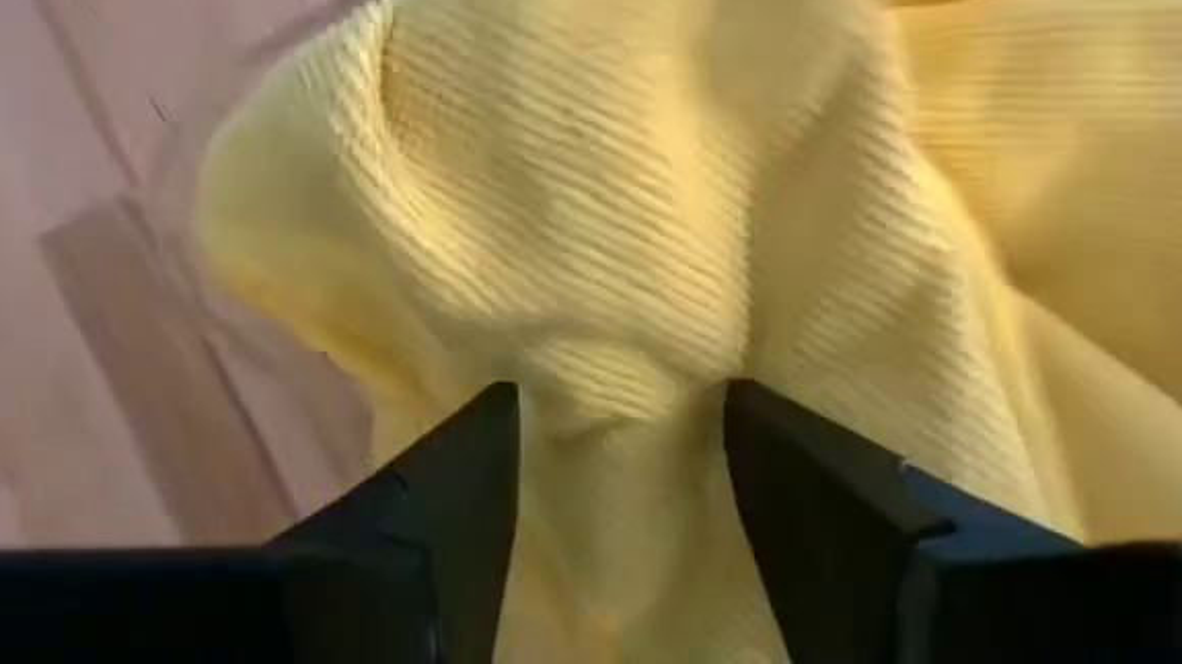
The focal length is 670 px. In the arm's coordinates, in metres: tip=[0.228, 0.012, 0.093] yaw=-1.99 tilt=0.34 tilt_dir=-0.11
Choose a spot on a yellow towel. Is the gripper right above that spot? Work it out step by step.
Yellow towel: at (617, 212)
Spot straight below the gripper: (632, 407)
Gap right in the image ≈ -0.002 m
Gap up in the image ≈ 0.030 m
Image right, in the arm's axes = (cos(yaw), sin(yaw)) = (cos(-1.99), sin(-1.99)) = (-0.407, -0.913)
Image up, in the arm's axes = (-sin(yaw), cos(yaw)) = (0.913, -0.407)
Move = gap right × image right + gap up × image up = -0.002 × (-0.407, -0.913) + 0.030 × (0.913, -0.407) = (0.028, -0.010) m
Target = tip + move = (0.228, 0.012) + (0.028, -0.010) = (0.256, 0.002) m
Distance to move = √(0.028² + (-0.010)²) = 0.030 m
Lined up (within 0.02 m)? 0.030 ≥ 0.02, so no
